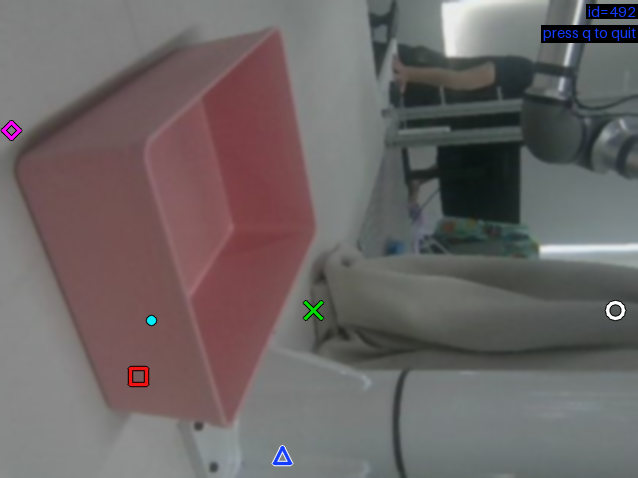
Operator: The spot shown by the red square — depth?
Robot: 52.1 centimeters
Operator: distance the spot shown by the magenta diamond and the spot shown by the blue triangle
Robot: 45.2 centimeters
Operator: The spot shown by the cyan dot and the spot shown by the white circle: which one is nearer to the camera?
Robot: the spot shown by the cyan dot
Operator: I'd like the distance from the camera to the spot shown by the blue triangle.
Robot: 74.4 centimeters
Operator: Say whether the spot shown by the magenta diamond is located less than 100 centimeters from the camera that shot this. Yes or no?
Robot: yes
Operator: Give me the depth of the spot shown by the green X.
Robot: 113.9 centimeters
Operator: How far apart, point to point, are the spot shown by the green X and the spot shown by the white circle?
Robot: 48.3 centimeters
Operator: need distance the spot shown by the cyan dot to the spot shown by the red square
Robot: 6.1 centimeters
